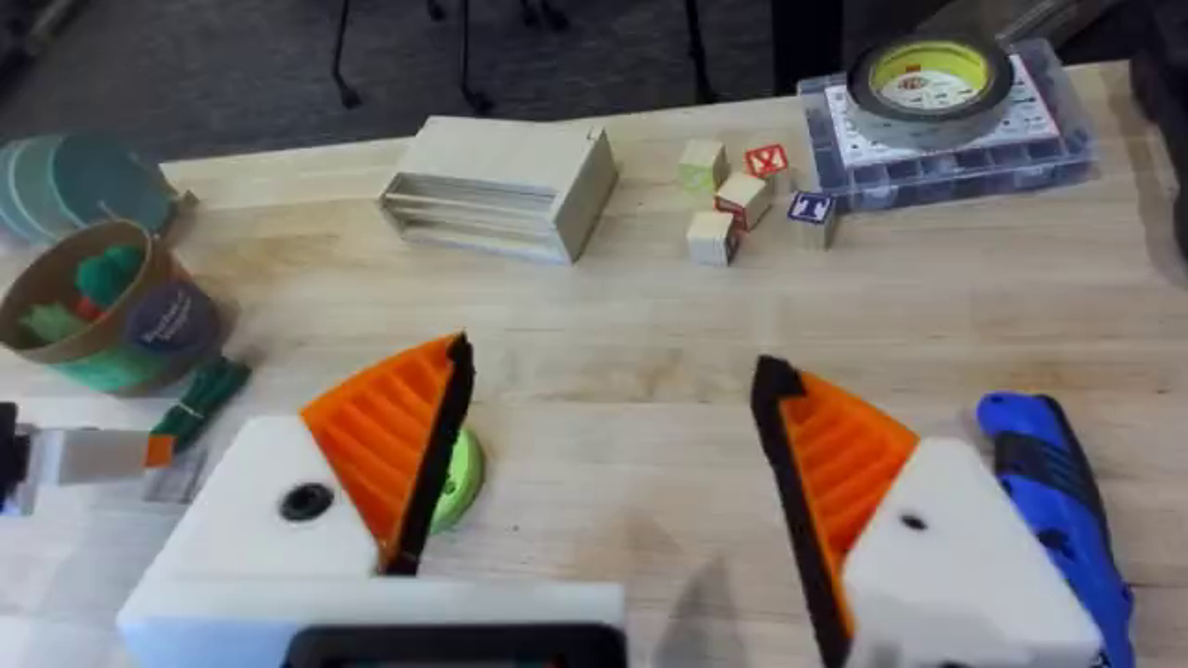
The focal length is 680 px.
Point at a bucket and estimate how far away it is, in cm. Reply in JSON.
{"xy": [151, 336], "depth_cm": 55.8}
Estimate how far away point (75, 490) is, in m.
0.559
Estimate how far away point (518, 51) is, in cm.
240.1
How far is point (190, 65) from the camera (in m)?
2.995
